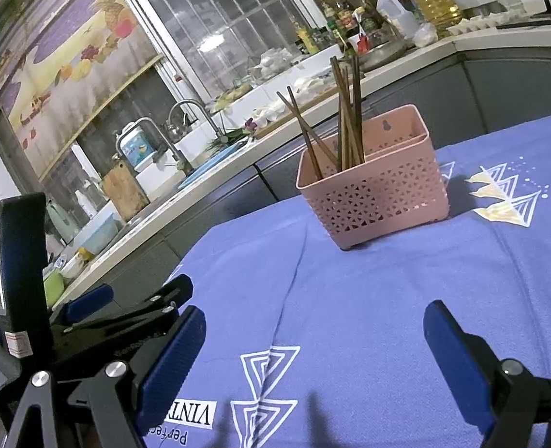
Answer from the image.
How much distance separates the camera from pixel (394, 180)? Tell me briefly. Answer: About 30.5 cm from the camera.
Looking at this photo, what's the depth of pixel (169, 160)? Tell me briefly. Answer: 134.2 cm, roughly.
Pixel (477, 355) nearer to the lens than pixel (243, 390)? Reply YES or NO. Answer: YES
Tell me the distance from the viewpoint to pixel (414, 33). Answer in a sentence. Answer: I'd estimate 89.8 cm.
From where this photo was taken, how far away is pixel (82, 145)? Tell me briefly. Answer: Estimated at 137.1 cm.
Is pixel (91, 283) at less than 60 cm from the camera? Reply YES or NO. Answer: NO
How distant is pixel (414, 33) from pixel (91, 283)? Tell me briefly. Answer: Straight line: 158.3 cm.
